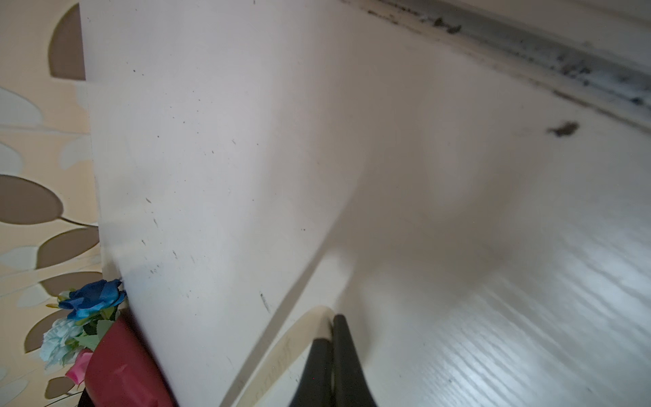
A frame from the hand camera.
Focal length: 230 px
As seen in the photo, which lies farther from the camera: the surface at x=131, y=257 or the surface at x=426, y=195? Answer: The surface at x=131, y=257.
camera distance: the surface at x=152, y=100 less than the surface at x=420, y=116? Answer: No.
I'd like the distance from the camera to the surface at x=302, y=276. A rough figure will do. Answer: 134mm.
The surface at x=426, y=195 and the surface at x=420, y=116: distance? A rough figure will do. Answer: 28mm.
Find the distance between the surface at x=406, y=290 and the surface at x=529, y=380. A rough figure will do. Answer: 47mm.
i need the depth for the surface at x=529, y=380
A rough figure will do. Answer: 80mm.
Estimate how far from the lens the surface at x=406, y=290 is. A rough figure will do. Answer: 99mm.
